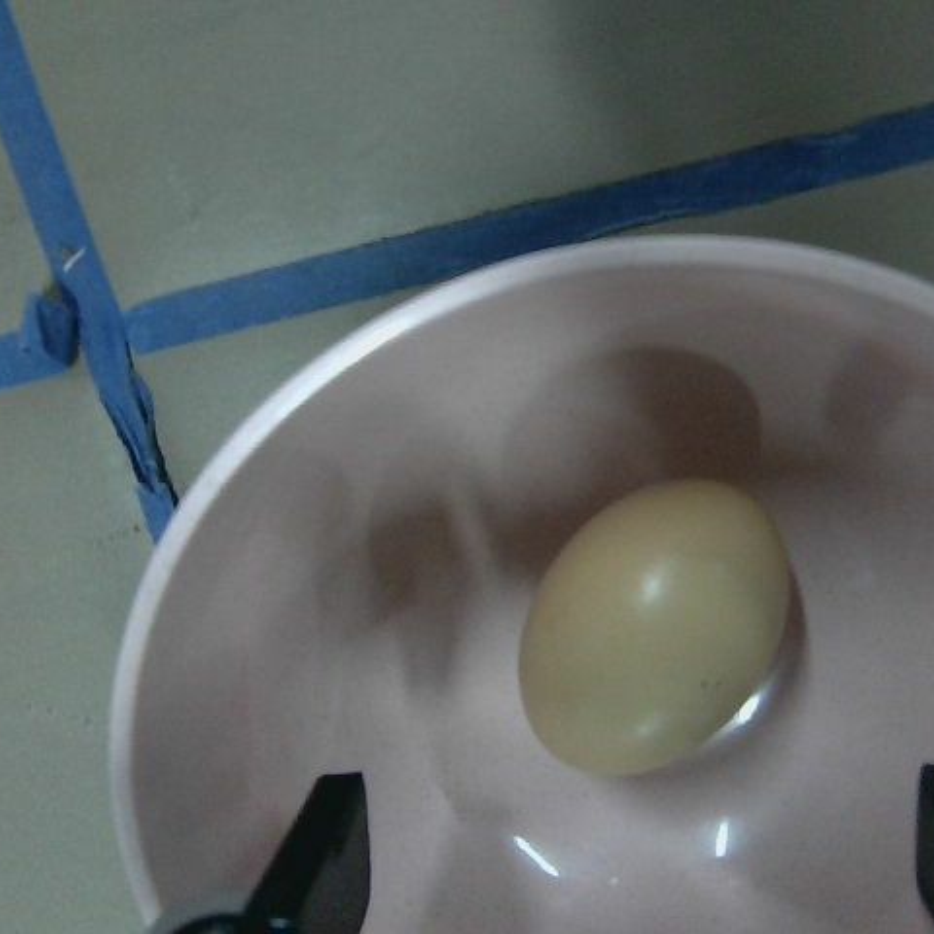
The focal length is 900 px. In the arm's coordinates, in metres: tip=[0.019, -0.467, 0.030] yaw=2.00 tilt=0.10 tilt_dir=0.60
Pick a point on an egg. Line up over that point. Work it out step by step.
Egg: pixel (652, 631)
Going straight down, the gripper lands at: (620, 699)
Gap right in the picture ~ 0.003 m
Gap up in the picture ~ 0.033 m
Picture right, in the arm's axes = (cos(yaw), sin(yaw)) = (cos(2.00), sin(2.00)) = (-0.416, 0.909)
Picture up, in the arm's axes = (-sin(yaw), cos(yaw)) = (-0.909, -0.416)
Move = gap right * picture right + gap up * picture up = 0.003 * (-0.416, 0.909) + 0.033 * (-0.909, -0.416) = (-0.031, -0.011) m
Goal = tip + move = (0.019, -0.467) + (-0.031, -0.011) = (-0.012, -0.478) m
Length of the move = sqrt((-0.031)**2 + (-0.011)**2) = 0.033 m
Lined up before the move (within 0.02 m)? 0.033 >= 0.02, so no
